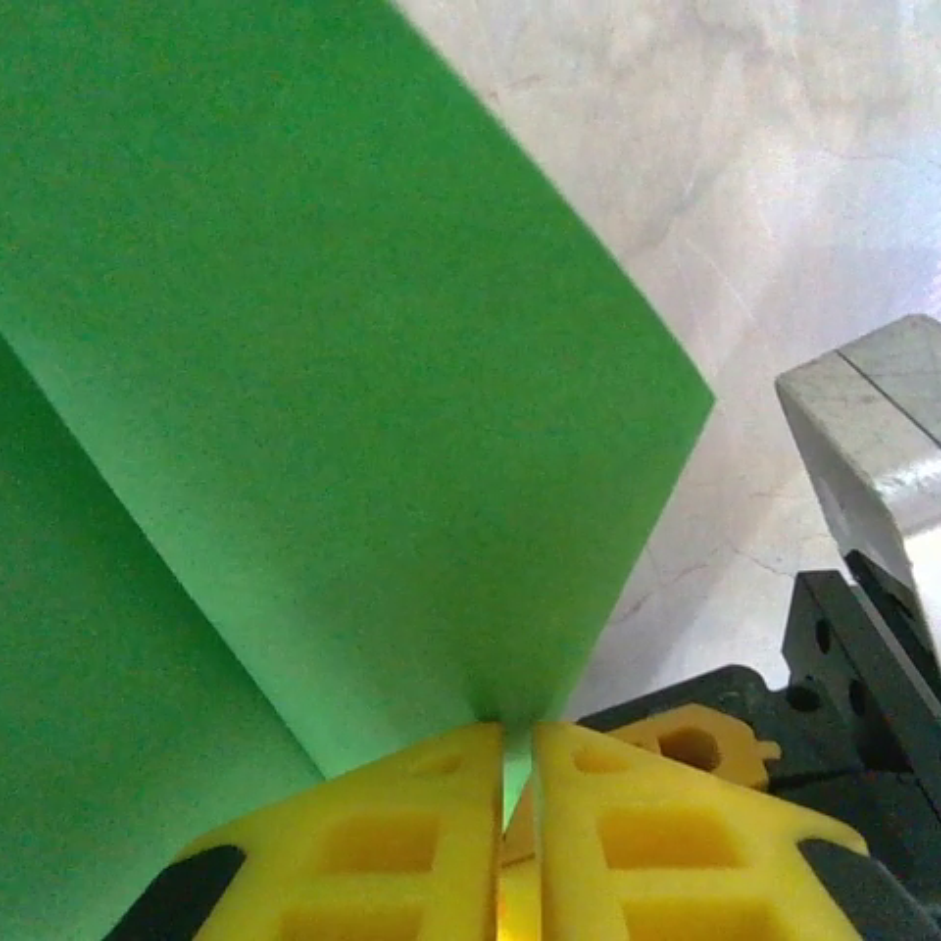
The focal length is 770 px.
Laterally, the green paper at (83,726) lies away from the gripper tips by 4.5 cm to the left.
In the eye-in-hand camera, the up/down gap between the gripper's aim and the green paper at (83,726) is 1.4 cm up.
